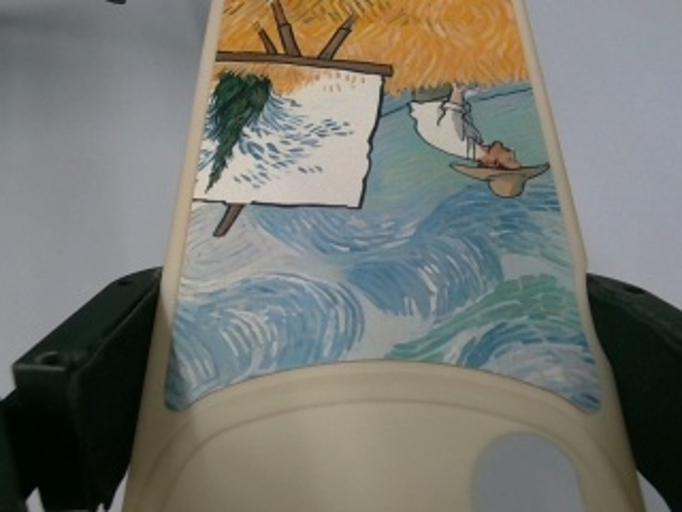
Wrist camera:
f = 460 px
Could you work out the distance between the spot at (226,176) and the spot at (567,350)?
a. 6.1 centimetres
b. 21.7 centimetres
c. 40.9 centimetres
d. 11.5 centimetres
a.

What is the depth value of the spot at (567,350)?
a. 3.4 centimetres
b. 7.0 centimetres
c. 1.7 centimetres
b.

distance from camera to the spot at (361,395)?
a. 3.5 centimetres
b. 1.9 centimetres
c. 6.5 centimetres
c.

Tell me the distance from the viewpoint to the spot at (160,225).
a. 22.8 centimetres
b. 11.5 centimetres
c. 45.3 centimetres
a.

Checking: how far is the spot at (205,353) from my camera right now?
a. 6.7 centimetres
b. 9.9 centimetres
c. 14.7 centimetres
a.

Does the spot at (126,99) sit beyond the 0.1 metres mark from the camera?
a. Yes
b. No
a.

